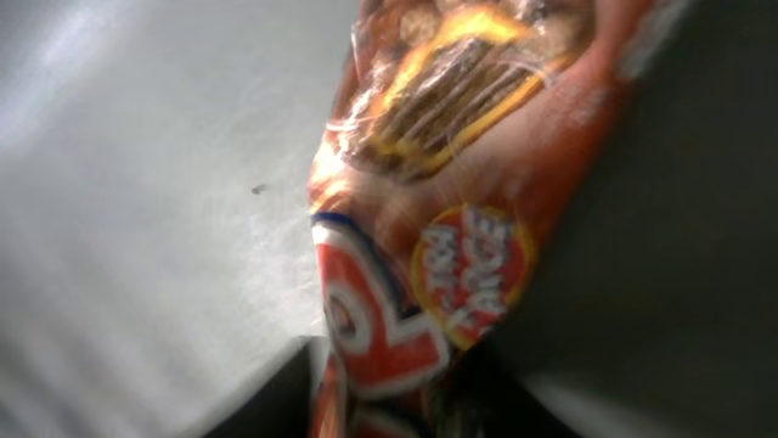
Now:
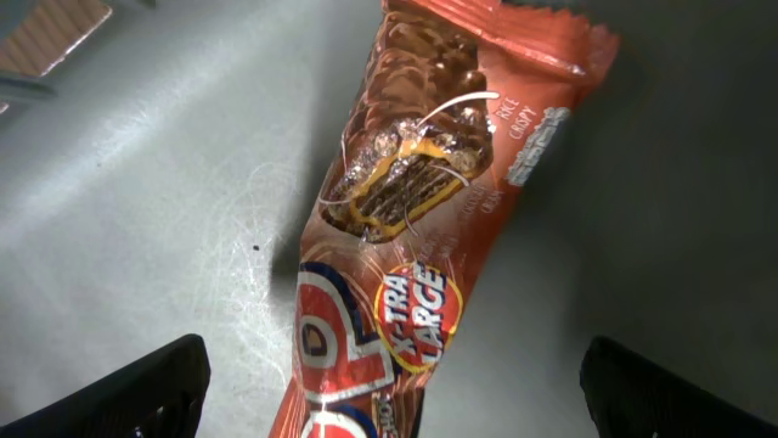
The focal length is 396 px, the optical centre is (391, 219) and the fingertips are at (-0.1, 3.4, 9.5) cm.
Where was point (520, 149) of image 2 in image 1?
[644, 11]
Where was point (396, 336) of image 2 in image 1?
[443, 309]
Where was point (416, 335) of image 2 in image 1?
[469, 304]
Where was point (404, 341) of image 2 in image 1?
[455, 313]
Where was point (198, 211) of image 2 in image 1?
[182, 144]
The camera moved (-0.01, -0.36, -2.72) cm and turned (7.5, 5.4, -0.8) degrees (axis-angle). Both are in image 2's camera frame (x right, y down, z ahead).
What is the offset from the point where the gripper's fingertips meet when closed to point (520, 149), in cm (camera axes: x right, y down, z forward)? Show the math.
Match in image 1: (644, 11)
Lens distortion: small
Corrected for the turn = (644, 11) rotated by (-7.5, -5.4, 0.8) degrees = (585, 85)
Disparity in x = 585 - 520 = 65 px
Pixels from centre = 585 - 391 = 194 px
Depth = (focal length × move right - pixels from centre × move ahead) / disparity = (396 × (-0.01) - 194 × (-2.72)) / 65 = (-3.96 - (-527.68)) / 65 = 523.72 / 65 = 8.1 cm
Right of the camera = (x - centre x) × depth / focal length = (520 - 391) × 8.1 / 396 = 2.6 cm
Down from the camera = (y - centre y) × depth / focal length = (149 - 219) × 8.1 / 396 = -1.4 cm
From the fingertips = (right, down, depth) - fingertips = (2.6, -1.4, 8.1) - (-0.1, 3.4, 9.5) = (2.7, -4.8, -1.4) cm
Would the fingertips close on that exact spot? no
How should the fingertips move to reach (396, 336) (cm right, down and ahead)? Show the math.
Match in image 1: (443, 309)
Lens distortion: small
Corrected for the turn = (443, 309) rotated by (-7.5, -5.4, 0.8) degrees = (405, 365)
Disparity in y = 365 - 336 = 29 px
Pixels from centre = 365 - 219 = 146 px
Depth = (focal length × move down - pixels from centre × move ahead) / disparity = (396 × (-0.36) - 146 × (-2.72)) / 29 = (-142.56 - (-397.12)) / 29 = 254.56 / 29 = 8.8 cm
Right of the camera = (x - centre x) × depth / focal length = (396 - 391) × 8.8 / 396 = 0.1 cm
Down from the camera = (y - centre y) × depth / focal length = (336 - 219) × 8.8 / 396 = 2.6 cm
From the fingertips = (right, down, depth) - fingertips = (0.1, 2.6, 8.8) - (-0.1, 3.4, 9.5) = (0.2, -0.8, -0.7) cm
Would the fingertips close on that exact spot? maybe
